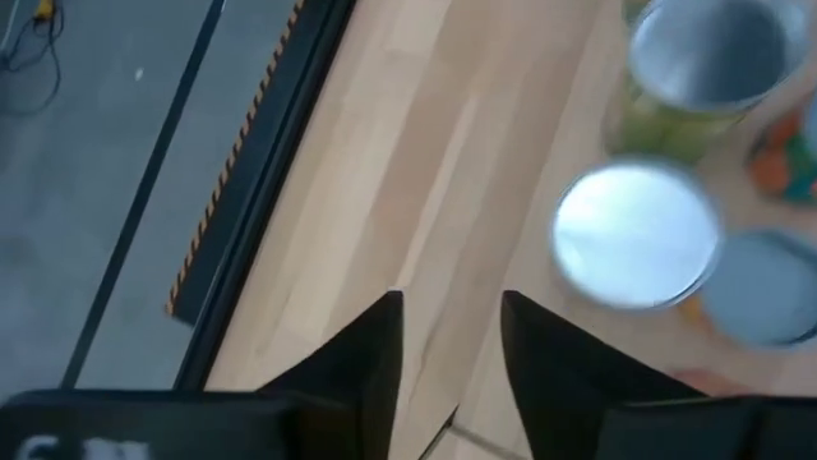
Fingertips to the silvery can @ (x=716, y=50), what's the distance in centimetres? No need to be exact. around 18 cm
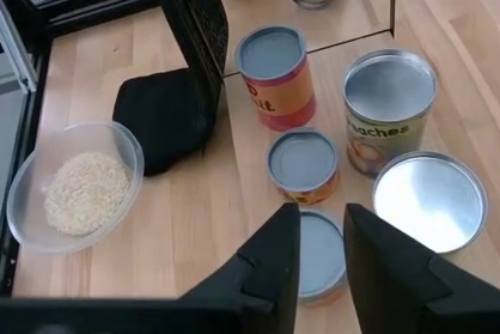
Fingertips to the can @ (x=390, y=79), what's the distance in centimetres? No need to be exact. around 21 cm
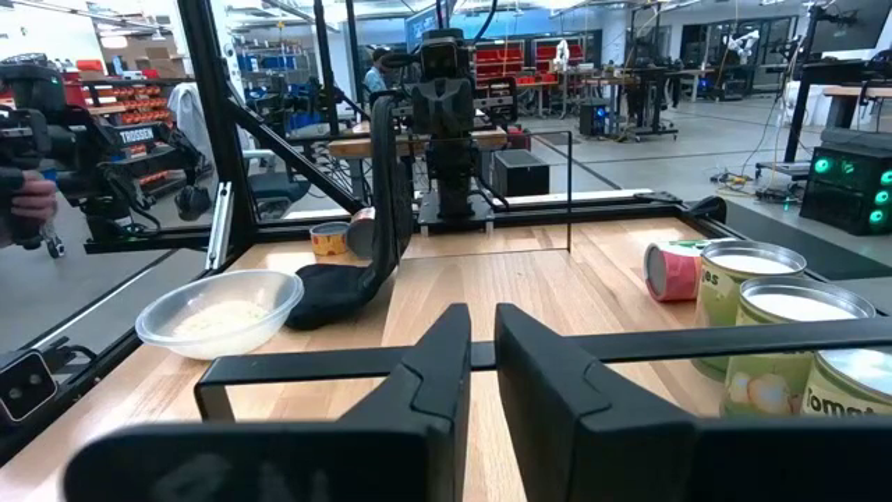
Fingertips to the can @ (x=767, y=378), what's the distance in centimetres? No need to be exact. around 27 cm
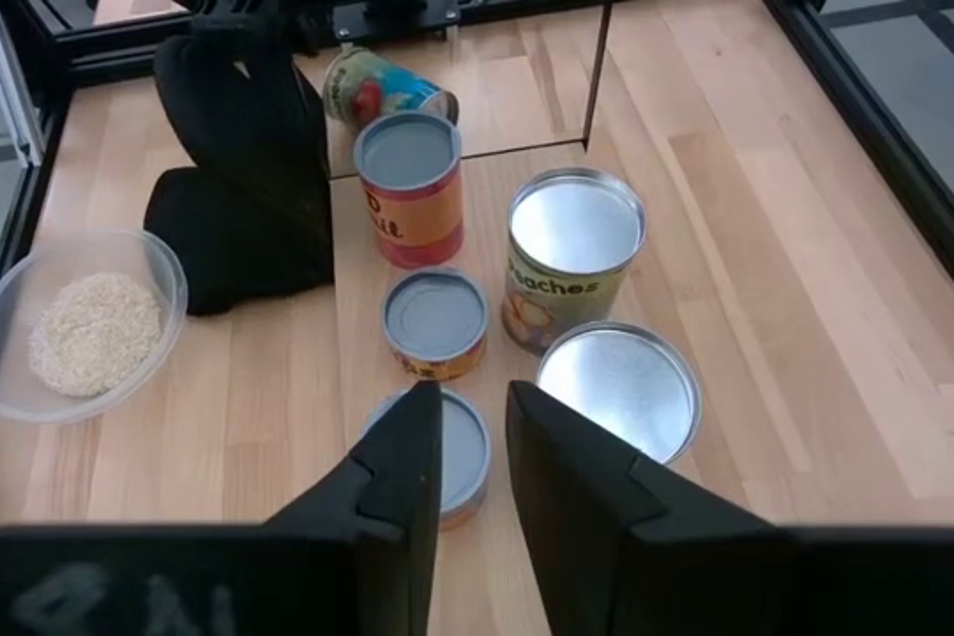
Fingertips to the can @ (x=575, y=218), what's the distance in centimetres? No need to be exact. around 21 cm
